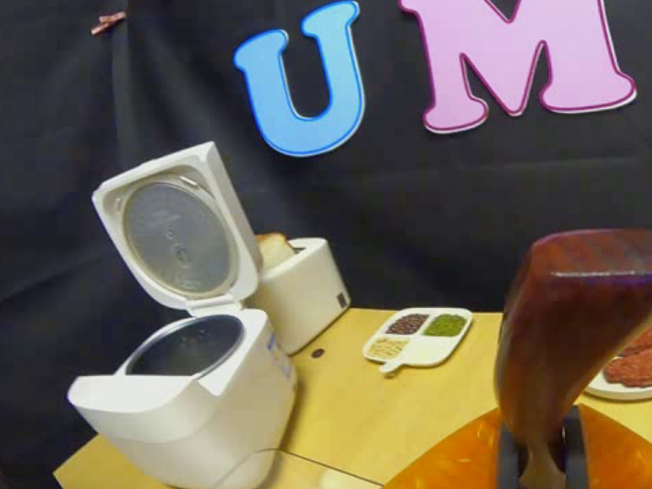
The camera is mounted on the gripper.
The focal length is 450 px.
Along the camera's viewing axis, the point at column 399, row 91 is 0.727 metres out.
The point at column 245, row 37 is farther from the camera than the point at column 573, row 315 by 0.842 metres.
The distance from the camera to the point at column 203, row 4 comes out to 0.948 metres.
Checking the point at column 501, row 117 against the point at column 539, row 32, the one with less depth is the point at column 539, row 32.
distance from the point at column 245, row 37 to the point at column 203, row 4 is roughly 0.214 metres
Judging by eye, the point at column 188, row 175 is 0.561 metres from the camera.
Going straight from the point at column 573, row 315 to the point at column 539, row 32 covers 0.653 metres.
